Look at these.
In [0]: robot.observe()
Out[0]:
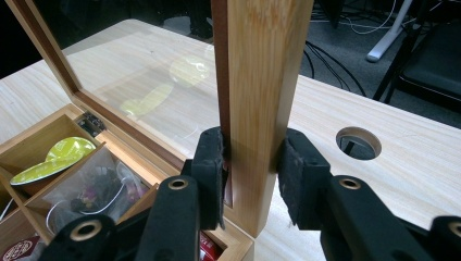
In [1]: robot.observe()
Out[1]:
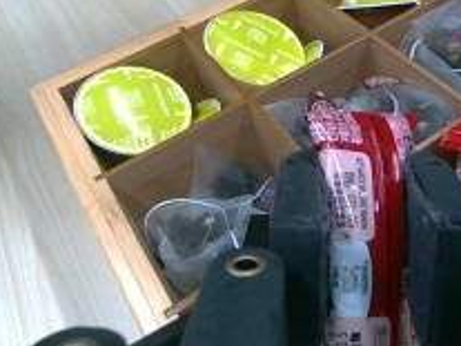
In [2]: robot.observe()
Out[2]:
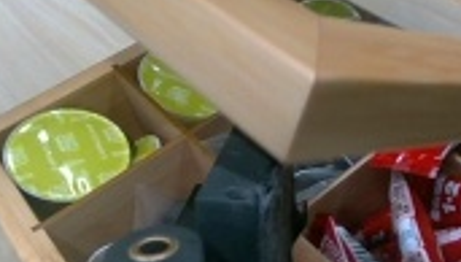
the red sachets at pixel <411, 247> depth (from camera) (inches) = 8
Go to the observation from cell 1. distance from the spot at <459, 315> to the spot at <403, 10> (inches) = 8
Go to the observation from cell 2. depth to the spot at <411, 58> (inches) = 3
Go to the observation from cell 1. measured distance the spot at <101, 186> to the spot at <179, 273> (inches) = 2
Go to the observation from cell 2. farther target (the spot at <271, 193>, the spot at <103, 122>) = spot at <103, 122>
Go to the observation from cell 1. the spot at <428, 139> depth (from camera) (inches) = 7
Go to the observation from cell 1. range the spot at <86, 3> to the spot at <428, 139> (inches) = 14
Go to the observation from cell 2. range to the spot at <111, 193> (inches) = 10
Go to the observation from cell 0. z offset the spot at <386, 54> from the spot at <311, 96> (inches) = 45
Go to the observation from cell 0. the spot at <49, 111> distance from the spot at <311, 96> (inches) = 15
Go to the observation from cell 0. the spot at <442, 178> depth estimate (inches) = 10
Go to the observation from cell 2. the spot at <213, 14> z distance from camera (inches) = 3
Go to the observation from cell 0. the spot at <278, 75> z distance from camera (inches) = 3
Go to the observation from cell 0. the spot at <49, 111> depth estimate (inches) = 14
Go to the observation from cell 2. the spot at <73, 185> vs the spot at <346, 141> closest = spot at <346, 141>
